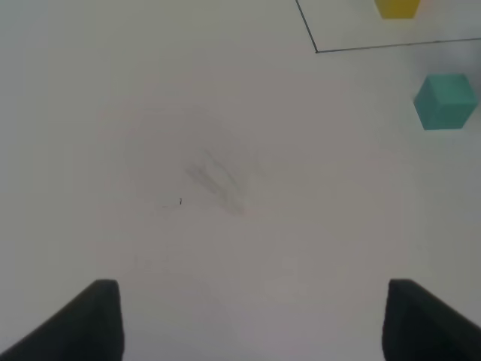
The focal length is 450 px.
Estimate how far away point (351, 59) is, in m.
0.530
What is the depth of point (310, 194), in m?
0.420
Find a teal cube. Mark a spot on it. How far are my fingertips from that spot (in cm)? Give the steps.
Where the fingertips would meet: at (257, 294), depth ≈ 12.4 cm
Teal cube: at (446, 101), depth ≈ 44.6 cm
Ahead = object depth - fingertip depth = 44.6 - 12.4 = 32.2 cm
Right of the fingertips ≈ 19.2 cm
Down from the fingertips ≈ -11.0 cm
Distance = √(ahead² + right² + down²) = √(32.2² + 19.2² + (-11.0)²) = 39.1 cm
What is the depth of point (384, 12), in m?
0.575
